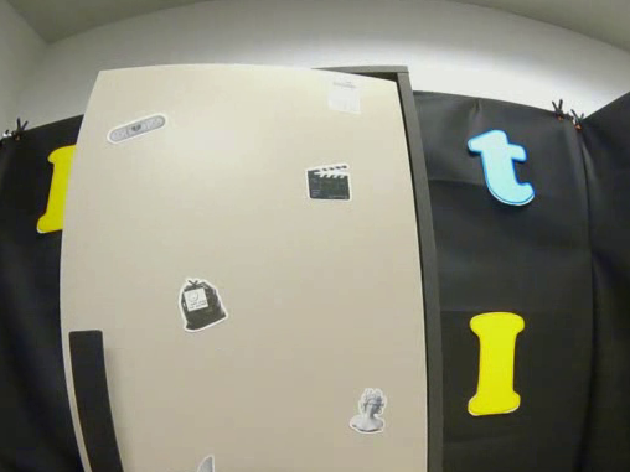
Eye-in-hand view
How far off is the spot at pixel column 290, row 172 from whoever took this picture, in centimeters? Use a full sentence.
The photo places the spot at pixel column 290, row 172 at a depth of 33.9 centimeters.
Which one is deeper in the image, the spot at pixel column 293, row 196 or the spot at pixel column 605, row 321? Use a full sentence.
Comparing how far the spot at pixel column 605, row 321 and the spot at pixel column 293, row 196 are from the camera, the farther is the spot at pixel column 605, row 321.
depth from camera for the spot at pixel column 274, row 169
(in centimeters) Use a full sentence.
The depth at the spot at pixel column 274, row 169 is 33.6 centimeters.
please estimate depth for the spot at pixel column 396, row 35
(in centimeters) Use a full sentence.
Looking through the camera, the spot at pixel column 396, row 35 is about 129.0 centimeters away.
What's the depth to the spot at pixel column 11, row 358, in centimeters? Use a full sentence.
Looking through the camera, the spot at pixel column 11, row 358 is about 74.8 centimeters away.
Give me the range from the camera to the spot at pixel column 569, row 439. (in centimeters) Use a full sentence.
The range from the camera to the spot at pixel column 569, row 439 is 75.7 centimeters.
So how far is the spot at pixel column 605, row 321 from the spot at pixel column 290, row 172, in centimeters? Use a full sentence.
From the spot at pixel column 605, row 321 to the spot at pixel column 290, row 172 it is 92.9 centimeters.
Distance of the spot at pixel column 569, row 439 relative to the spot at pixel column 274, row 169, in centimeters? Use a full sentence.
The vector from the spot at pixel column 274, row 169 to the spot at pixel column 569, row 439 has a length of 104.1 centimeters.
